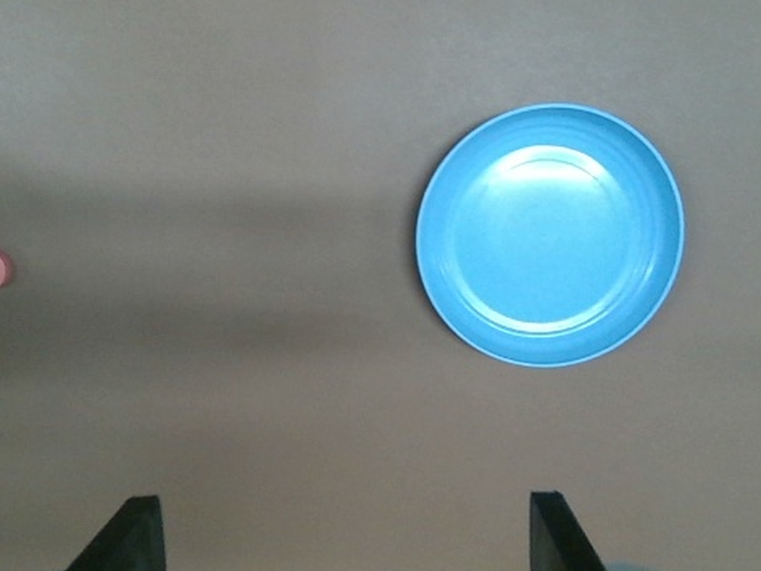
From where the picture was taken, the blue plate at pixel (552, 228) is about 48.1 centimeters away.
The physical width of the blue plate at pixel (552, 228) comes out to 19.7 centimeters.
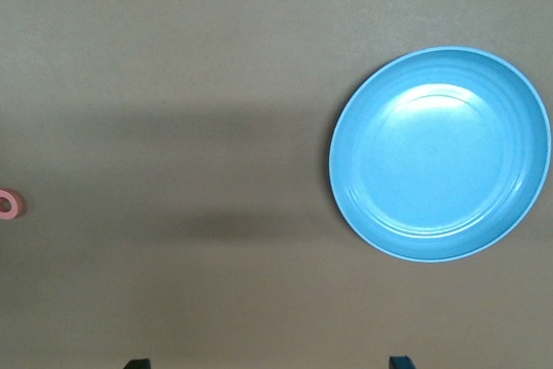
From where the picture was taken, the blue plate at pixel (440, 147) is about 38.1 centimeters away.
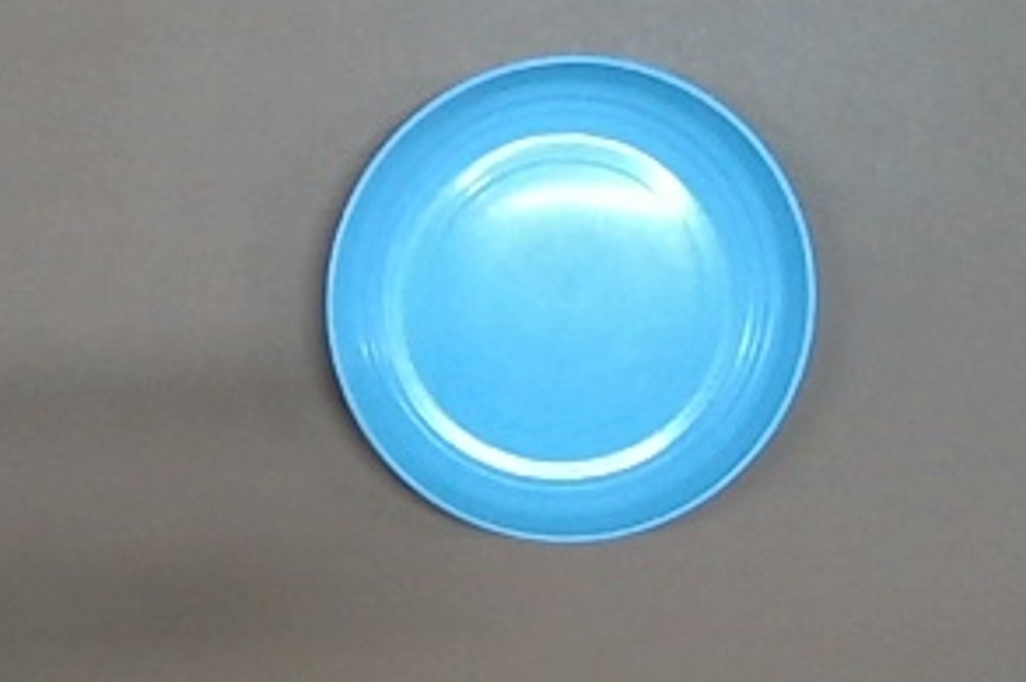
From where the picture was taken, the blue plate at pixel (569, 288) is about 56.9 centimeters away.
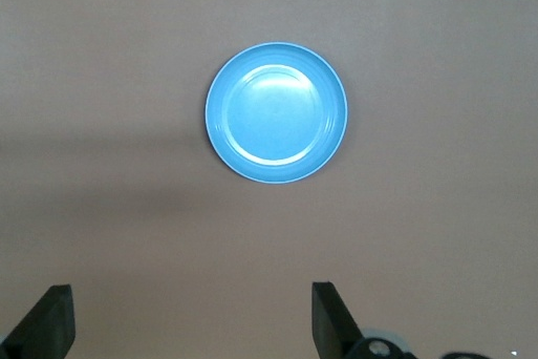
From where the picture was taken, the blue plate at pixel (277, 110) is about 58.6 centimeters away.
